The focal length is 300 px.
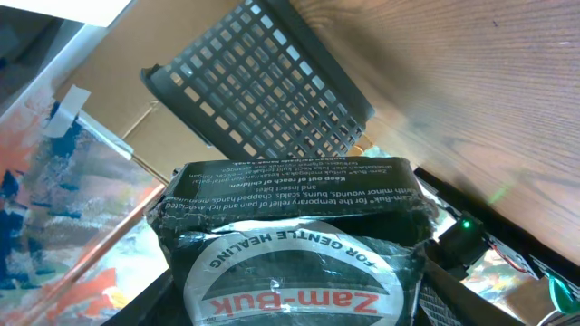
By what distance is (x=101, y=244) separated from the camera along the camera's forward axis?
1.044 m

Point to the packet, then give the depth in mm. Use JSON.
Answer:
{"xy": [290, 244], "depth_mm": 73}

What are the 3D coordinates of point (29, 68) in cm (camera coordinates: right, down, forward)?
(-75.8, -27.4, 85.5)

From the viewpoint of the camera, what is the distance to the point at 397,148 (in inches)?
28.11

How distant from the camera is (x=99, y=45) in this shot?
2.766ft

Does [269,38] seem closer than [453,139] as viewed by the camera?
No

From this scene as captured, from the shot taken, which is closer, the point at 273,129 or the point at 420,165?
the point at 273,129

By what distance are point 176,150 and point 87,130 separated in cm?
27.0

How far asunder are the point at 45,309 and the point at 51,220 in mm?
398

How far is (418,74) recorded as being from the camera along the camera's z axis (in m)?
0.310

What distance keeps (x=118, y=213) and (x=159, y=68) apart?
2.315 feet

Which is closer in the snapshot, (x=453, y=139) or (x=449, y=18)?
(x=449, y=18)

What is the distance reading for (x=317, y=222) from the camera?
0.071 meters

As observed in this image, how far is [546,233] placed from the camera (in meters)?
0.351

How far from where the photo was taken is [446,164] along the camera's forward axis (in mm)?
475

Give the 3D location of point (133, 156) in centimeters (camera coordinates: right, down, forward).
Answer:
(-50.6, -1.8, 96.4)

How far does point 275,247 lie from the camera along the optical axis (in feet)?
0.241

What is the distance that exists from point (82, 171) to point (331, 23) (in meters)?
0.928
